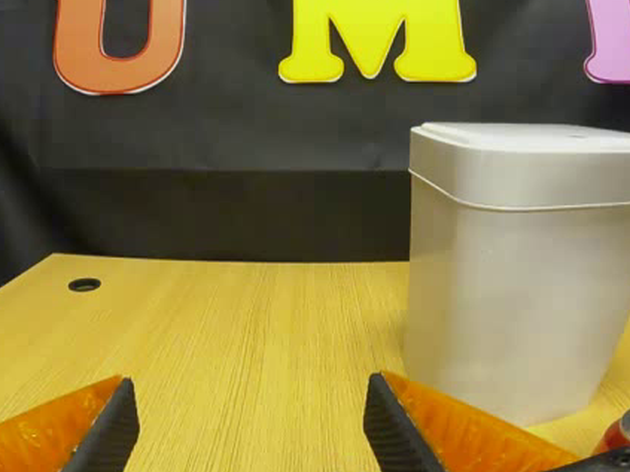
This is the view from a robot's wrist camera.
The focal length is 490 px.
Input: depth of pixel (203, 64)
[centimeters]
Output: 72.9
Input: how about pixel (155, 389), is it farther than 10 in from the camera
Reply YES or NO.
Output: YES.
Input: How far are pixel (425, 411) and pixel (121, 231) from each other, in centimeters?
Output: 75.5
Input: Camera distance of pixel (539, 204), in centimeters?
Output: 28.8
